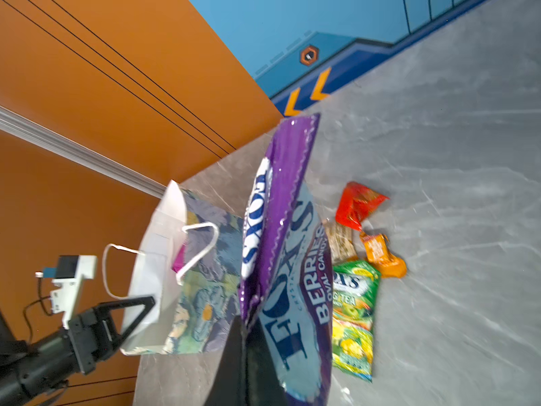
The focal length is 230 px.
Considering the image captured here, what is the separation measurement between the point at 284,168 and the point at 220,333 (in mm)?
308

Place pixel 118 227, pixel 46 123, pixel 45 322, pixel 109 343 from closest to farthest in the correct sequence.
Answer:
pixel 109 343, pixel 45 322, pixel 46 123, pixel 118 227

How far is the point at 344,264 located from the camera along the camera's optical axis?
1.386 ft

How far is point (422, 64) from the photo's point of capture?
1.613 feet

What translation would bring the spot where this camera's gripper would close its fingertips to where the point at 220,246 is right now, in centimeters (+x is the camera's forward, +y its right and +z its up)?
(26.3, -7.0, -1.7)

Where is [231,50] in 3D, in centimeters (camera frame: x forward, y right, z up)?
(50.5, -9.1, 32.7)

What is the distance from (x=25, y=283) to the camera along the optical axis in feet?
1.779

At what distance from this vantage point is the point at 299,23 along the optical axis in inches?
18.75

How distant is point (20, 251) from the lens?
0.548m

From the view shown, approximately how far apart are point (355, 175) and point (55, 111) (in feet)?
2.710

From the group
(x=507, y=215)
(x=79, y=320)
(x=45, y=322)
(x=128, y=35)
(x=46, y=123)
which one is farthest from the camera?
(x=46, y=123)

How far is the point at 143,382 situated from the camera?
0.643 meters

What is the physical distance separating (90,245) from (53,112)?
15.52 inches

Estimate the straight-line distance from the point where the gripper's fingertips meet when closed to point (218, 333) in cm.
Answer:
25.8

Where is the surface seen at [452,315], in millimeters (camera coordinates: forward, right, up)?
(346, 246, -144)

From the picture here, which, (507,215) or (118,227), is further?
(118,227)

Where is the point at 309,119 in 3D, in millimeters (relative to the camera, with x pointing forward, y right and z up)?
(79, 13, 27)

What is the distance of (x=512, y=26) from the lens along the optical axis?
1.400ft

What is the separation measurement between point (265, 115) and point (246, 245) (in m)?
0.645

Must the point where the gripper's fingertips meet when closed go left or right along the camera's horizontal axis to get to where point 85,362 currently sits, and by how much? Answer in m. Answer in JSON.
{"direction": "left", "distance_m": 0.215}

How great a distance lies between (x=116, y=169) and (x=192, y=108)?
424 mm

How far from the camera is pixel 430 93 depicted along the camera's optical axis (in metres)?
0.464

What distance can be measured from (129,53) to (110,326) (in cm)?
53.0

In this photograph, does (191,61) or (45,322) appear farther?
(45,322)

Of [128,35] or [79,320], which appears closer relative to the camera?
[79,320]

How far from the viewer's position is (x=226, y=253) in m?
0.364

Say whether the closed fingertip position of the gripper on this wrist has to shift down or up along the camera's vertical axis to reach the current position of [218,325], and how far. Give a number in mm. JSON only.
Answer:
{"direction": "down", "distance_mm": 112}
